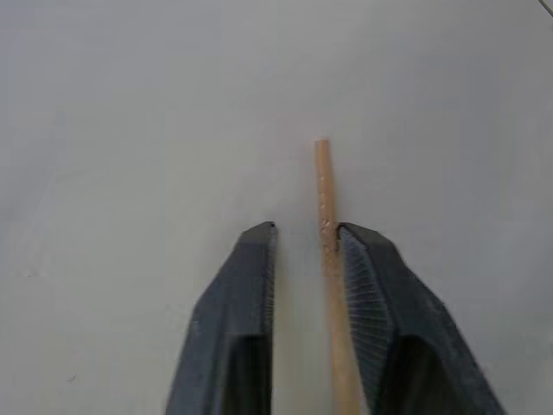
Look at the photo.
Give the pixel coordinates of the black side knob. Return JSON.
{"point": null}
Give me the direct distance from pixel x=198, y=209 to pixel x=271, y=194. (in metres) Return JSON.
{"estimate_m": 0.023}
